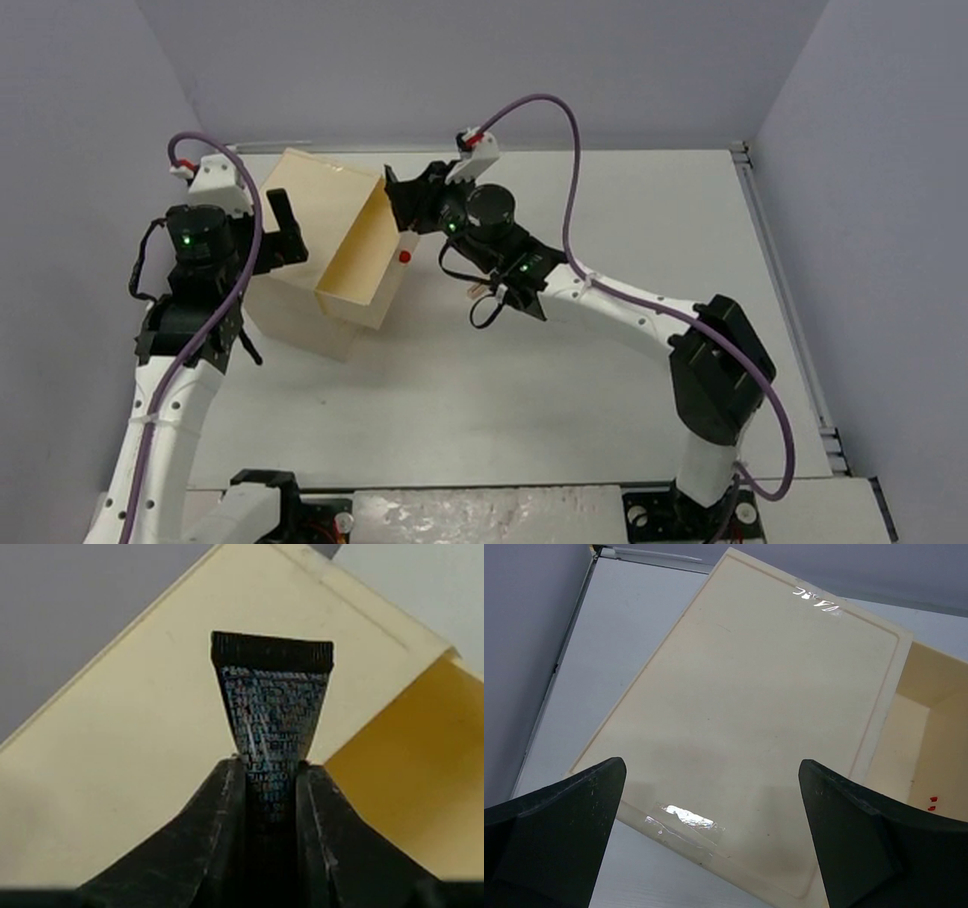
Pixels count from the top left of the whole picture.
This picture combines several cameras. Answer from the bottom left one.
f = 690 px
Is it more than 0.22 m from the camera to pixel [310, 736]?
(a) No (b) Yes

(a)

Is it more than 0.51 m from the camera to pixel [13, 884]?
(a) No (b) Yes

(a)

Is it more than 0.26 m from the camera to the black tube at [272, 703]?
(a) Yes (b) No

(b)

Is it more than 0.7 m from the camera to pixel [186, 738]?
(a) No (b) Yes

(a)

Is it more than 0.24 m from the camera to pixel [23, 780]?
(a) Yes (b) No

(a)

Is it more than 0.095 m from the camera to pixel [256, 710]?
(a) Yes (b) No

(a)

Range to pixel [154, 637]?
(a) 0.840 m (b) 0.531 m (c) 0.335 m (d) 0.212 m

(c)

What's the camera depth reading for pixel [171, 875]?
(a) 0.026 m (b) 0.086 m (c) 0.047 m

(b)

